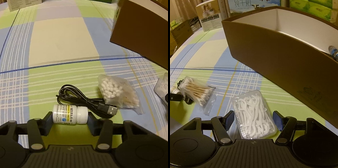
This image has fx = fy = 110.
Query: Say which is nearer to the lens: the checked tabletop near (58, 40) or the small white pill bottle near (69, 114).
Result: small white pill bottle
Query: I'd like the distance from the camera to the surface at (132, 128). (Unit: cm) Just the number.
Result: 8.6
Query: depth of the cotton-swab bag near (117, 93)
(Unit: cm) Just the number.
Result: 15.1
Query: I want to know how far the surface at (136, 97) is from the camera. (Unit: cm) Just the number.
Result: 17.9
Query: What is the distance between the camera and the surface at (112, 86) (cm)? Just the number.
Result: 15.5
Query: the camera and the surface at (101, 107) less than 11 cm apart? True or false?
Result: False
